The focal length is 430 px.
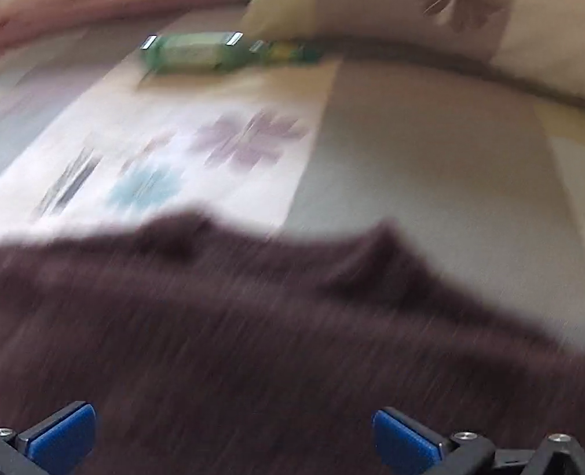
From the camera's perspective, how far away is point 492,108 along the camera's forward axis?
1.494ft

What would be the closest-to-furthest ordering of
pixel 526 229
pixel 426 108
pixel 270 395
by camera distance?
pixel 270 395 < pixel 526 229 < pixel 426 108

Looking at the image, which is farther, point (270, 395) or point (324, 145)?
point (324, 145)

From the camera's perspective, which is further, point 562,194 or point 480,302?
point 562,194

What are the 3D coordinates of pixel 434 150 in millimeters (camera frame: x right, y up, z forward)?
(137, 87, 398)

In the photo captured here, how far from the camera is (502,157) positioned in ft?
1.283

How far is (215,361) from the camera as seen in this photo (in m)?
0.201

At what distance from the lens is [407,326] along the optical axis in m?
0.212

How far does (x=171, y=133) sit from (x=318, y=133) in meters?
0.161

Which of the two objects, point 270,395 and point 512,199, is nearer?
point 270,395

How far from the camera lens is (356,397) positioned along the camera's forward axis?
7.32 inches

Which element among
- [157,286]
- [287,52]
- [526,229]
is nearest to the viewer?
[157,286]

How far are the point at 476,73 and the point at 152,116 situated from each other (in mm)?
415

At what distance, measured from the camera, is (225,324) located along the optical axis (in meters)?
0.213

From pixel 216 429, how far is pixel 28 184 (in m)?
0.384

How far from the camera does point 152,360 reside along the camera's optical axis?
20.3 cm

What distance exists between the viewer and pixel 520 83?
1.589 feet

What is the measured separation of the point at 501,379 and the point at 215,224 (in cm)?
21.8

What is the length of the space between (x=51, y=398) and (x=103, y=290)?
0.073 metres

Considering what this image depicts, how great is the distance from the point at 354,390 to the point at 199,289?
9.9 cm

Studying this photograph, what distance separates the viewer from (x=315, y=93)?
1.601 ft

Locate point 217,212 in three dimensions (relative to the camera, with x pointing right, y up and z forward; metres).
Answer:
(-0.062, 0.022, 0.356)

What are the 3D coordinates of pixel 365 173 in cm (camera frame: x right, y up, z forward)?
(6.5, 5.8, 37.9)
